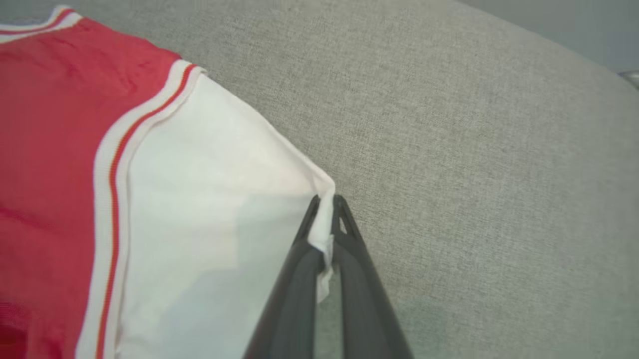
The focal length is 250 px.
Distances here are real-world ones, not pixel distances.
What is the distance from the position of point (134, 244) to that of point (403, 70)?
7.47 inches

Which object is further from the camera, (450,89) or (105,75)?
(450,89)

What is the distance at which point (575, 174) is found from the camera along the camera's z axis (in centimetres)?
16.6

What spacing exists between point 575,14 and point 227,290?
1.672 feet

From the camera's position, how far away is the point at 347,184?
0.467ft

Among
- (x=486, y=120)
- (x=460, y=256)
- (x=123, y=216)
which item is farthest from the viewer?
(x=486, y=120)

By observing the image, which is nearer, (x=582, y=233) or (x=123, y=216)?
(x=123, y=216)

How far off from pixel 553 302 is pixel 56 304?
0.919ft

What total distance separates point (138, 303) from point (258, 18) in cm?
18.1

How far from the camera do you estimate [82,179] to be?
0.405ft

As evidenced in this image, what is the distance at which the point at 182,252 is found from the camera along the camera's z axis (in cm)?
12.5

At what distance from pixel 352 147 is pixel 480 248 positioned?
0.099 m

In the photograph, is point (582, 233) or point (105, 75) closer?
point (105, 75)

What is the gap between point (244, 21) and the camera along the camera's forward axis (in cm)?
15.8

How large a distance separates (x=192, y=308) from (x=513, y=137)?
0.223 m

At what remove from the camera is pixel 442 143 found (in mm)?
155

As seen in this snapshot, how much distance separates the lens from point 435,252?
0.465 feet

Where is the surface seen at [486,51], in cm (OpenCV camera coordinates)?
(12.8, -9.7, 17.9)

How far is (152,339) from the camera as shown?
116 mm

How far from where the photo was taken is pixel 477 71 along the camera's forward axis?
172 mm

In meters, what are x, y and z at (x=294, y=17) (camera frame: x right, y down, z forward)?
(-0.016, -0.110, 0.164)

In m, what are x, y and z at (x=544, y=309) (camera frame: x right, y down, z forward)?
(0.143, 0.083, 0.146)

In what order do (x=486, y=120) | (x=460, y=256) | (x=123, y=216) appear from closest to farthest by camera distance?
(x=123, y=216) < (x=460, y=256) < (x=486, y=120)
